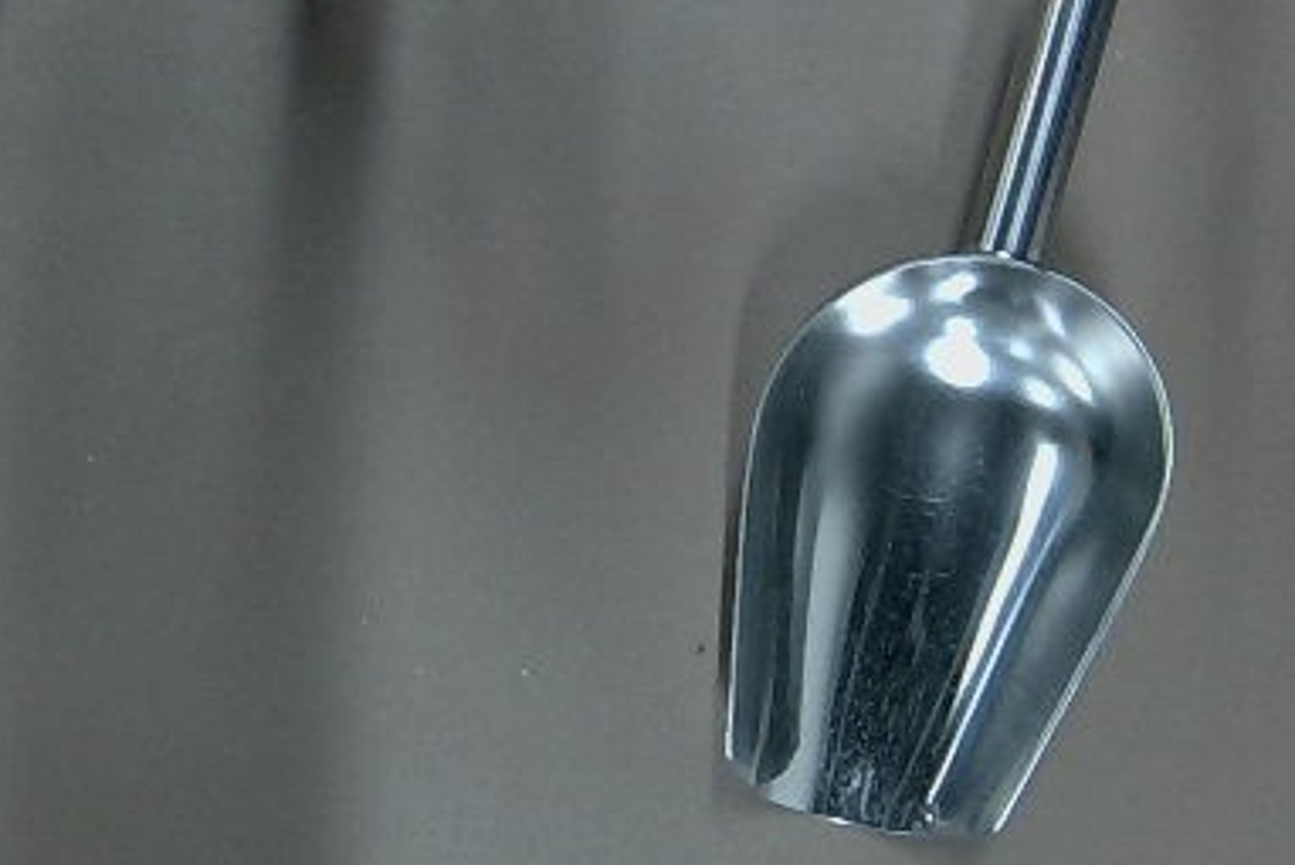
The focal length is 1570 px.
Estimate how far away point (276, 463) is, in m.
0.407
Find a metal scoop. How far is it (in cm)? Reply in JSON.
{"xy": [957, 469], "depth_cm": 37.5}
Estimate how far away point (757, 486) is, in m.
0.382
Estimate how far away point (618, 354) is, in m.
0.409
